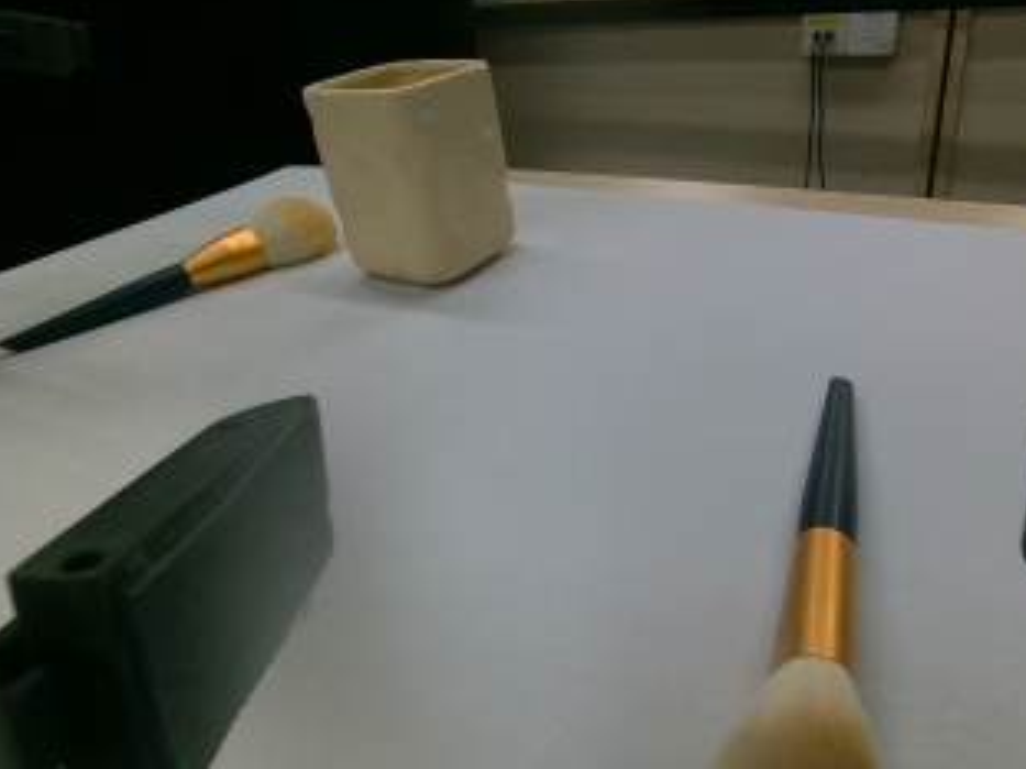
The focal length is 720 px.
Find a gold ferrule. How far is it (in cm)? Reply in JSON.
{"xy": [813, 628], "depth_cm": 17.0}
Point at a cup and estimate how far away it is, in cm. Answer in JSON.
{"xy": [404, 117], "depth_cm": 35.3}
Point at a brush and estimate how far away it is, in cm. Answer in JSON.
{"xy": [288, 232], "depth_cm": 44.9}
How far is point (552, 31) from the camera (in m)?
1.594
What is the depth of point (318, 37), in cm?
99.1
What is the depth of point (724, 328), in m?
0.334
